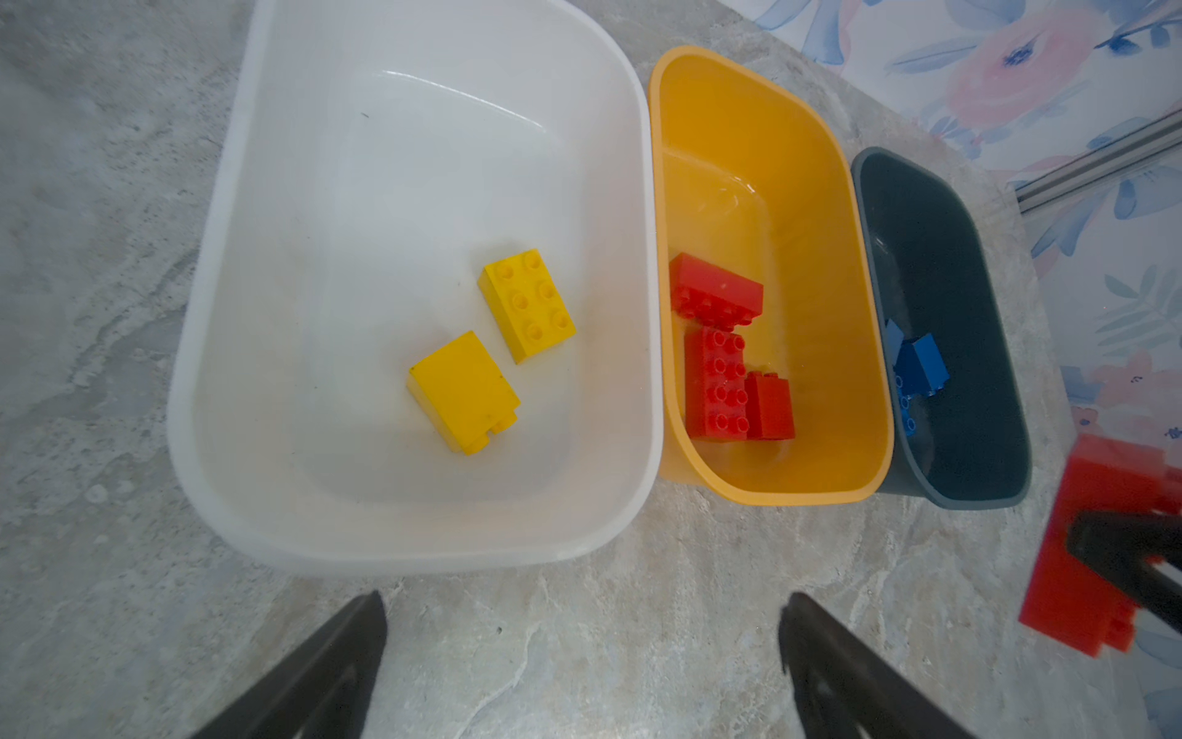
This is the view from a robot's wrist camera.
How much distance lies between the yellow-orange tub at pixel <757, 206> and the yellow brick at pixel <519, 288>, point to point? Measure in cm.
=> About 22.5 centimeters.
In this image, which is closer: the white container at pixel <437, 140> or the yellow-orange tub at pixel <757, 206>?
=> The white container.
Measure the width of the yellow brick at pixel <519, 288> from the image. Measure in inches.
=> About 1.4 inches.
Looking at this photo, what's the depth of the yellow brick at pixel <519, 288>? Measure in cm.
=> About 21.2 centimeters.
